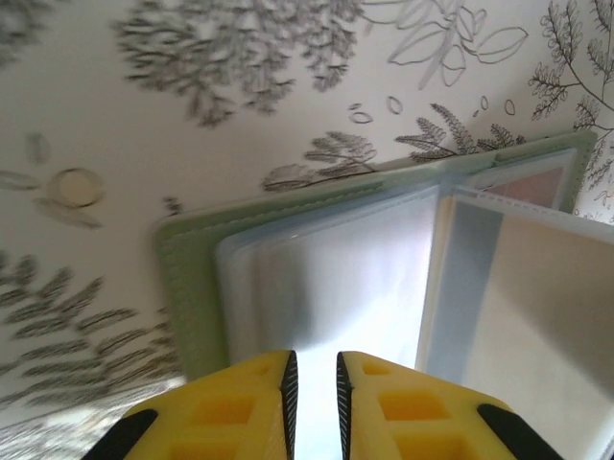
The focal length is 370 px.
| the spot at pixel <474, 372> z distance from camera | 4.6 inches |
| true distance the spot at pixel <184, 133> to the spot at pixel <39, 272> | 1.5 inches |
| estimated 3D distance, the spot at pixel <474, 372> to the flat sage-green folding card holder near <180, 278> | 3.7 inches |
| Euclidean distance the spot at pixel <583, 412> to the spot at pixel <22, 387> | 4.9 inches |
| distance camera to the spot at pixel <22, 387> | 3.0 inches |
